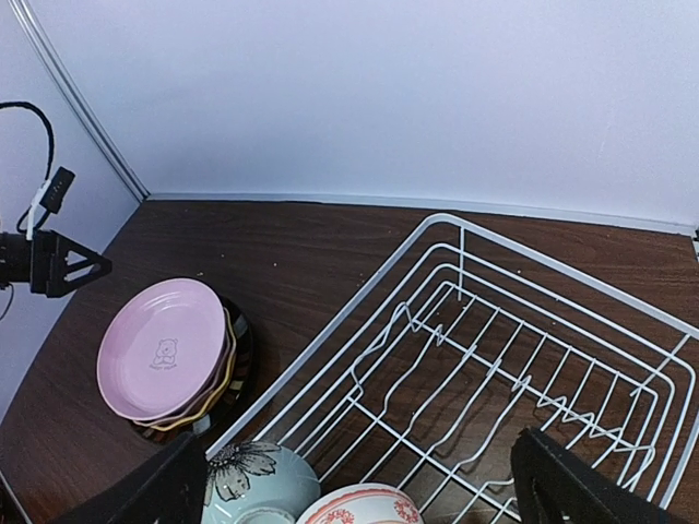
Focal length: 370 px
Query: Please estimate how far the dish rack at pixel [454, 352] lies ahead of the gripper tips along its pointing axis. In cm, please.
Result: around 25.1 centimeters
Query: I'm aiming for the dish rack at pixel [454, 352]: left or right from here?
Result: right
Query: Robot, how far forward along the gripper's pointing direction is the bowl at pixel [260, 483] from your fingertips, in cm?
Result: around 9.3 centimeters
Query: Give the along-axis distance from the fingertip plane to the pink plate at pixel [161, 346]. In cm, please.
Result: around 28.0 centimeters
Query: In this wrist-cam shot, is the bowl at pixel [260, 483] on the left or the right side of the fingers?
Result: left
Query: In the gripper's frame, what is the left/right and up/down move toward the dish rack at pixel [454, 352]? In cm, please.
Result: 10.6 centimeters right; 16.0 centimeters down
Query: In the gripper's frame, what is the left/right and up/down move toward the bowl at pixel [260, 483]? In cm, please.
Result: 7.5 centimeters left; 17.1 centimeters down
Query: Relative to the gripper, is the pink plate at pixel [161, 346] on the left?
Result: yes
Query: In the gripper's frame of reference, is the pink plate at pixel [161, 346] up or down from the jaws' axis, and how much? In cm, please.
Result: 18.5 centimeters down
